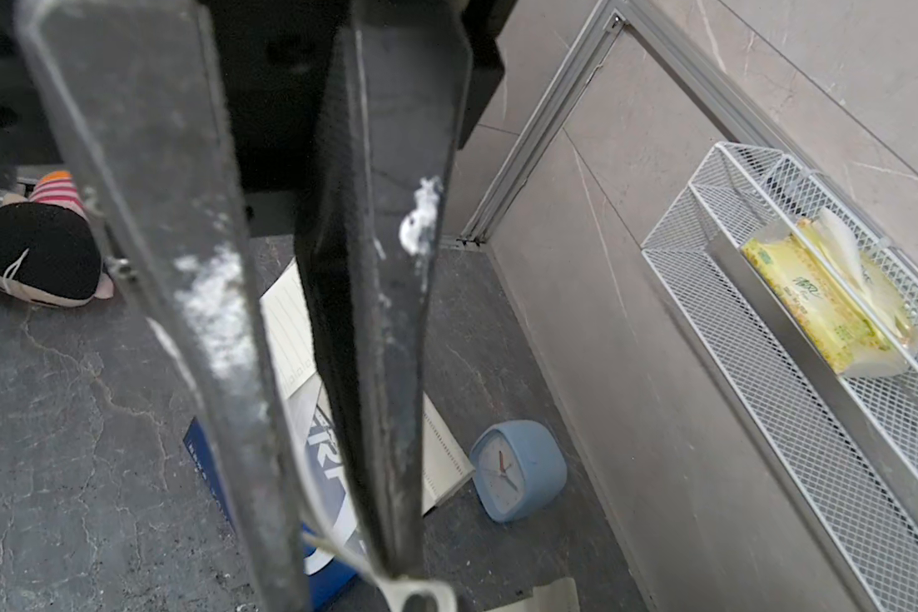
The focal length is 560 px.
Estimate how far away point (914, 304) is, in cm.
47.0
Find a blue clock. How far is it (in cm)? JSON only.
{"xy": [517, 455], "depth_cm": 60.4}
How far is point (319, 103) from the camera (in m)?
0.10
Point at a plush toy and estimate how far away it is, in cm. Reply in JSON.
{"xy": [29, 246], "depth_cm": 51.4}
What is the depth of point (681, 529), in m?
0.67
